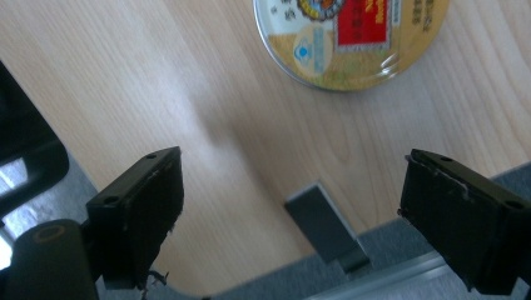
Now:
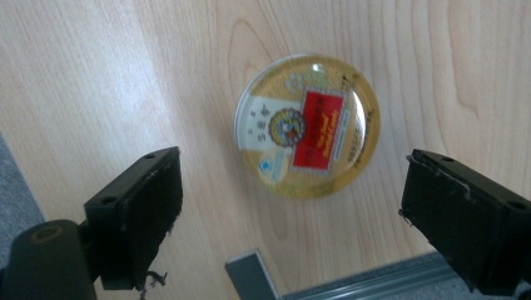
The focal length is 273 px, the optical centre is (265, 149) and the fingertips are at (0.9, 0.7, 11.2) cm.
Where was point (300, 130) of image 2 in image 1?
out of view
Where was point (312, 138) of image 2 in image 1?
[356, 1]
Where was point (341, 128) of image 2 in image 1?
out of view
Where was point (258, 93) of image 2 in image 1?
out of view
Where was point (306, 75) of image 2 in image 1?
out of view
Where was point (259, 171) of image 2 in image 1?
[297, 61]
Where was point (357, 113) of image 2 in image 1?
out of view
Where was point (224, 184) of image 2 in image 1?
[262, 105]
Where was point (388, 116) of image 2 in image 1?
out of view
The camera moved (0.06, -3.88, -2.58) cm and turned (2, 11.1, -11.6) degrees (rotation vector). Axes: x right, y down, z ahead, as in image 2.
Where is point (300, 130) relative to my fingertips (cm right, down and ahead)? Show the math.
In image 1: out of view, so can't triangulate
Depth by eye: about 12.8 cm
Right of the camera = (x - centre x) * depth / focal length = (300 - 265) * 12.8 / 273 = 1.6 cm
Down from the camera = (y - centre y) * depth / focal length = (130 - 149) * 12.8 / 273 = -0.9 cm
From the fingertips = (right, down, depth) - fingertips = (1.6, -0.9, 12.8) - (0.9, 0.7, 11.2) = (0.7, -1.6, 1.6) cm
Between the fingers? no
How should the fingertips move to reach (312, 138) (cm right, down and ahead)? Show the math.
In image 1: (356, 1)
Lens distortion: small
With the camera's turn undone = (356, 1) rotated by (-2, -11.1, 11.6) degrees = (324, 35)
Shift in y = 35 - 138 = -103 px
Pixels from centre = 35 - 149 = -114 px
Depth = (focal length * move down - pixels from centre * move ahead) / shift = (273 * (-3.88) - (-114) * (-2.58)) / (-103) = (-1059.24 - 294.12) / (-103) = -1353.36 / (-103) = 13.1 cm
Right of the camera = (x - centre x) * depth / focal length = (312 - 265) * 13.1 / 273 = 2.3 cm
Down from the camera = (y - centre y) * depth / focal length = (138 - 149) * 13.1 / 273 = -0.5 cm
From the fingertips = (right, down, depth) - fingertips = (2.3, -0.5, 13.1) - (0.9, 0.7, 11.2) = (1.4, -1.2, 1.9) cm
Between the fingers? no
